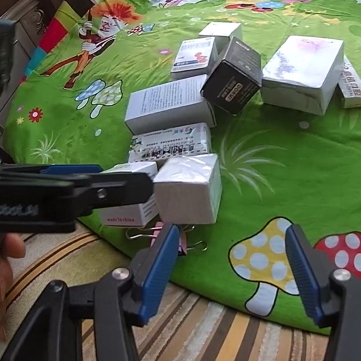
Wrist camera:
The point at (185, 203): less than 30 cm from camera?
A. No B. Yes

B. Yes

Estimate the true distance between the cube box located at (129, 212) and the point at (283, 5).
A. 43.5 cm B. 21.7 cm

A. 43.5 cm

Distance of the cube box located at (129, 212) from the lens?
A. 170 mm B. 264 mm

A. 170 mm

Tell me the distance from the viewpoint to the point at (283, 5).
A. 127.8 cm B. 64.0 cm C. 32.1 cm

C. 32.1 cm

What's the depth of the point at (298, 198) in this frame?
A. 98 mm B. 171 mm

B. 171 mm

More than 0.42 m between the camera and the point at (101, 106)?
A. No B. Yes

A. No

